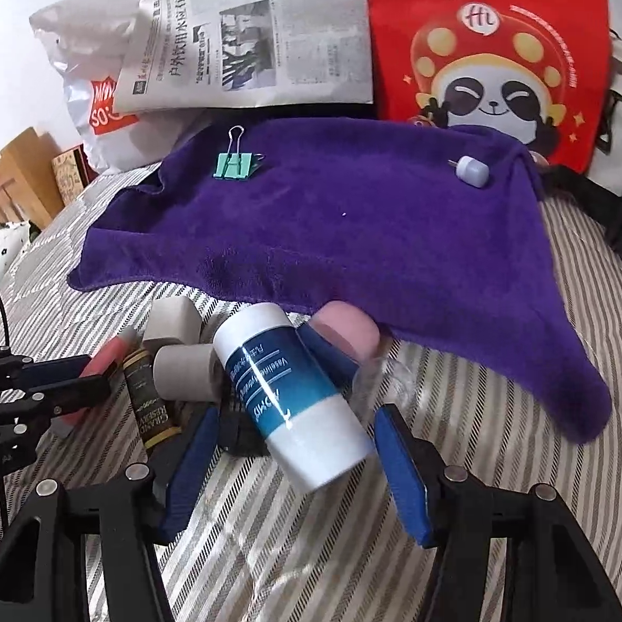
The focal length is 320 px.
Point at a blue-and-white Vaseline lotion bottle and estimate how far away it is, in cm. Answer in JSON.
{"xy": [311, 430], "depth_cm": 10.7}
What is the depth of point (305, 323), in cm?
15.4
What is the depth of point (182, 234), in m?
0.24
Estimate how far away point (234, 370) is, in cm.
12.7
